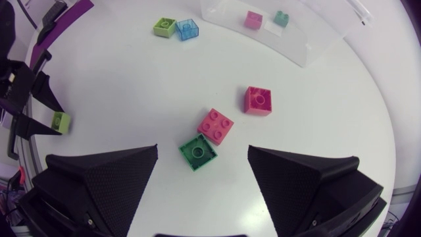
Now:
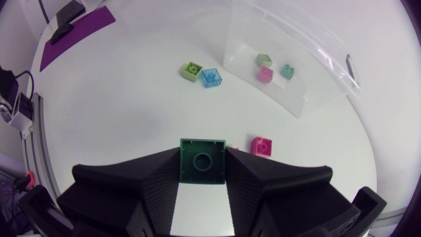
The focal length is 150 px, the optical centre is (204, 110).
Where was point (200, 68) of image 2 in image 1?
[173, 21]
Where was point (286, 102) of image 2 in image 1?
[283, 48]
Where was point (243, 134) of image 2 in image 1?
[232, 88]
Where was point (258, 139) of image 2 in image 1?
[252, 90]
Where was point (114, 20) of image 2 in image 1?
[92, 5]
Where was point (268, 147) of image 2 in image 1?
[267, 100]
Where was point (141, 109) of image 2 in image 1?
[112, 76]
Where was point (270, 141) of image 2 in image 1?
[268, 91]
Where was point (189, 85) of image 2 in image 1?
[162, 42]
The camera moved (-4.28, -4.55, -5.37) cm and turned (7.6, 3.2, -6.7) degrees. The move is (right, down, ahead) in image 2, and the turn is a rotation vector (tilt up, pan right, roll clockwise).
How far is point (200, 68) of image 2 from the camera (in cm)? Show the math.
In image 1: (173, 21)
Lens distortion: too large to triangulate
Estimated depth ≈ 30.2 cm
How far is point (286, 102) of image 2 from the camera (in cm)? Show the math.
In image 1: (283, 48)
Lens distortion: too large to triangulate
Estimated depth ≈ 29.8 cm
